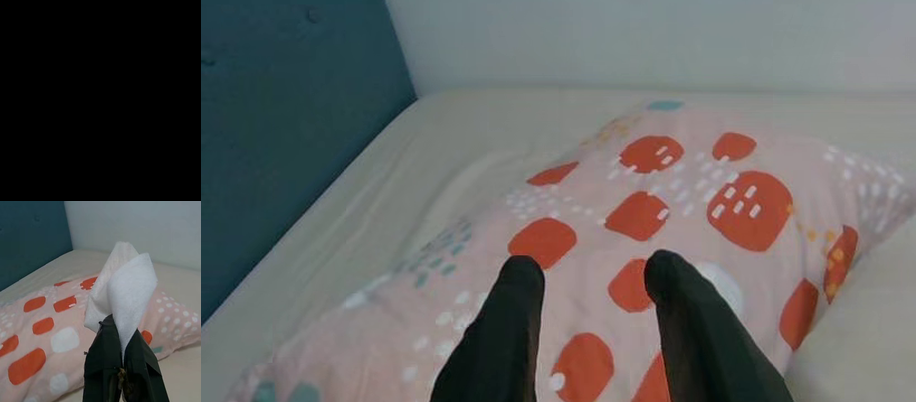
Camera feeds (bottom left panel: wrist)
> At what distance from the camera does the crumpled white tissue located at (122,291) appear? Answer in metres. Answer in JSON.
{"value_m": 0.08}
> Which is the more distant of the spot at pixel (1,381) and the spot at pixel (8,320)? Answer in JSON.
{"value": "spot at pixel (8,320)"}
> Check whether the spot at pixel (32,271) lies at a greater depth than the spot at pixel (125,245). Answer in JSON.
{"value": true}
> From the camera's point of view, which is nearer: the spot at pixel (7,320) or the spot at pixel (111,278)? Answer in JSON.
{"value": "spot at pixel (111,278)"}
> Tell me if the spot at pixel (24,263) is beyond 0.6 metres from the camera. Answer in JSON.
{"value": true}
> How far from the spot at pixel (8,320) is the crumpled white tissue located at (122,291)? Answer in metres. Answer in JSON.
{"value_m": 0.38}
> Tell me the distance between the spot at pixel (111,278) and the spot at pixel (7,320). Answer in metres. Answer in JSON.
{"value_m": 0.37}
